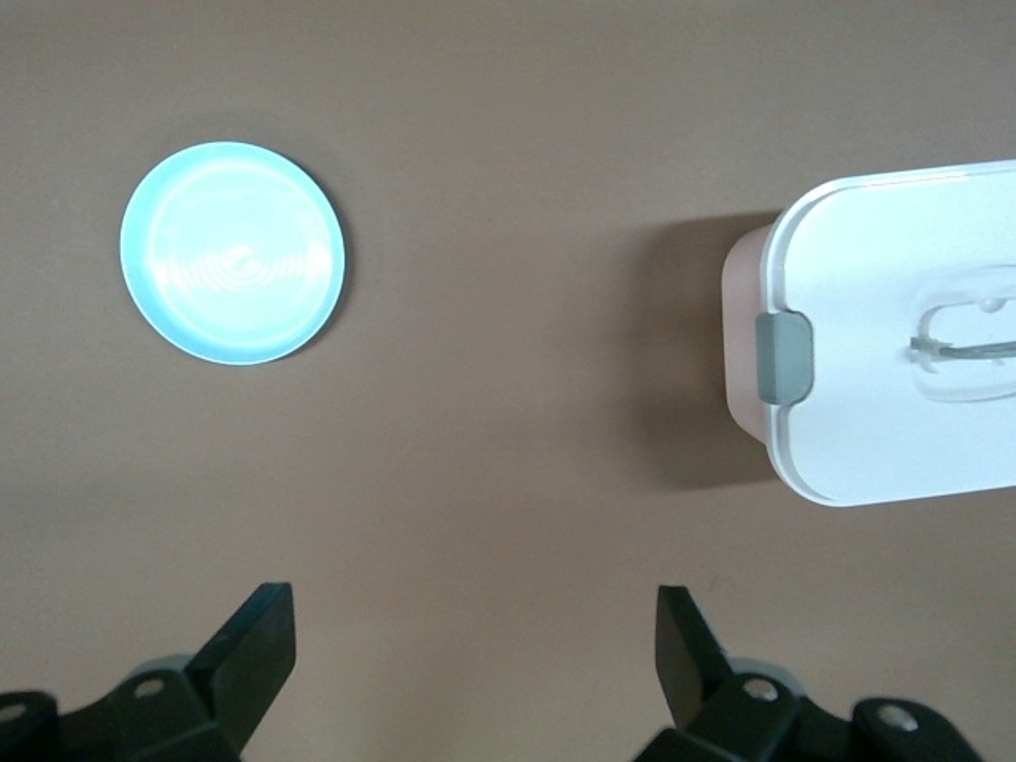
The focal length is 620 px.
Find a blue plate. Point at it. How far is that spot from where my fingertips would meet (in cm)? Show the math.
Where the fingertips would meet: pixel (474, 620), depth ≈ 16.4 cm
Blue plate: pixel (230, 237), depth ≈ 52.8 cm
Forward = object depth - fingertip depth = 52.8 - 16.4 = 36.4 cm
Right of the fingertips ≈ -23.3 cm
Down from the fingertips ≈ -19.2 cm
Total distance = sqrt(forward^2 + right^2 + down^2) = sqrt(36.4^2 + (-23.3)^2 + (-19.2)^2) = 47.3 cm
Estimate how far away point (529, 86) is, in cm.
53.3
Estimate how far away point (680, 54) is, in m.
0.539
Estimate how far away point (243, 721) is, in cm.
12.2
